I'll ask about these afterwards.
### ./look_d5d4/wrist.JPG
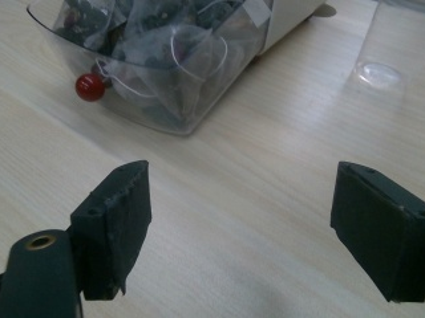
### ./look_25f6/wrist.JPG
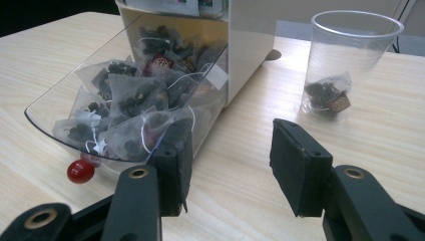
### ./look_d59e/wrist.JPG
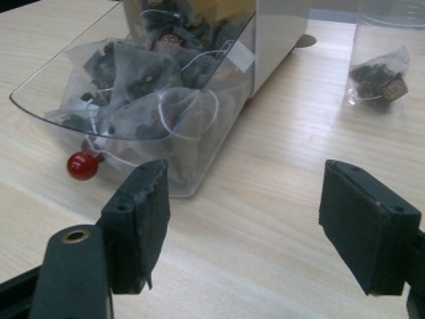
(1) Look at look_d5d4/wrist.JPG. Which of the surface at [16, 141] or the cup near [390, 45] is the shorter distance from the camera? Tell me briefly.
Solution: The surface at [16, 141] is nearer.
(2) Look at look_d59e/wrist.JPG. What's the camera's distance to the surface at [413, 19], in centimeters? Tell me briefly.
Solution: Close to 18.8 cm.
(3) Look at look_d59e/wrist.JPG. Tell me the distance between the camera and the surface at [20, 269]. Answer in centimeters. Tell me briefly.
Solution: Somewhere near 16.1 cm.
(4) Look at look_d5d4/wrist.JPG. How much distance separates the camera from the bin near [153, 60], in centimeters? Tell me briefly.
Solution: The depth is 16.6 cm.
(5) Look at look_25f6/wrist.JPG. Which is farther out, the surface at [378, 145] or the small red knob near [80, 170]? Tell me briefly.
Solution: The more distant is the surface at [378, 145].
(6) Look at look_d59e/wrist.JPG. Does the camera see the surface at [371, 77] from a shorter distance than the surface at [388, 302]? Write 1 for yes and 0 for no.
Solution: 0
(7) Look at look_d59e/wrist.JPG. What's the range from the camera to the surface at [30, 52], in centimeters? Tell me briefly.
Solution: Roughly 39.1 cm from the viewpoint.
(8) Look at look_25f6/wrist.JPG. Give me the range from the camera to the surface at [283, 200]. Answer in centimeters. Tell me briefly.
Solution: Its depth is about 16.8 cm.
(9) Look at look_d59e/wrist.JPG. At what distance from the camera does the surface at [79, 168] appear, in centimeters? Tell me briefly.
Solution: The depth is 16.8 cm.
